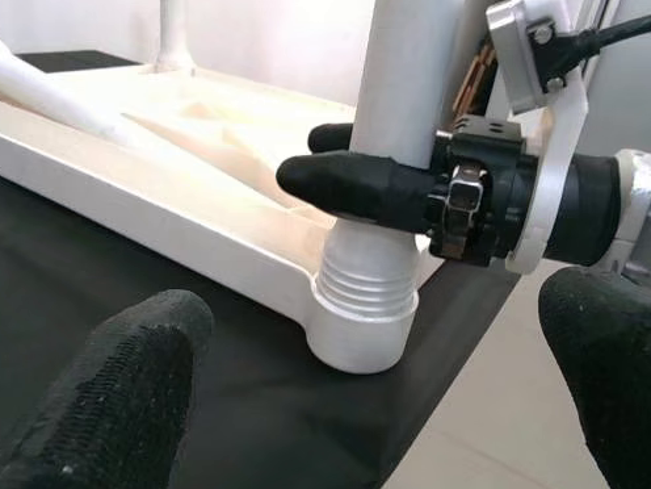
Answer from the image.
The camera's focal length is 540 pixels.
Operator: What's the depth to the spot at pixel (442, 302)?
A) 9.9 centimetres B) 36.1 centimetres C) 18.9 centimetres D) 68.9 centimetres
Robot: B) 36.1 centimetres
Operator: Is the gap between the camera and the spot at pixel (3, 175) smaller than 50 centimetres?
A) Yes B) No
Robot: A) Yes
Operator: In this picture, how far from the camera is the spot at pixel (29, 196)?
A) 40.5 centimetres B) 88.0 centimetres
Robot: A) 40.5 centimetres
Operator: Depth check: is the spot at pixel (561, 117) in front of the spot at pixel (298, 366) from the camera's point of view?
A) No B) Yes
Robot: B) Yes
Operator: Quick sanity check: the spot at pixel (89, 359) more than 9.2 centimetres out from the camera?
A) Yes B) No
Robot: B) No
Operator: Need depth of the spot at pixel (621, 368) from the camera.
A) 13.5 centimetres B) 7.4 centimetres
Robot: B) 7.4 centimetres
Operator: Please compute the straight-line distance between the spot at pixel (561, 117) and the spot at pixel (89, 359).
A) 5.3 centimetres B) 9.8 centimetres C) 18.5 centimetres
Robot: C) 18.5 centimetres
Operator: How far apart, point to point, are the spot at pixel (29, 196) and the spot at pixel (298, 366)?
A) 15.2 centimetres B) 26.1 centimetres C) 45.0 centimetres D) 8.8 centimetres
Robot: B) 26.1 centimetres
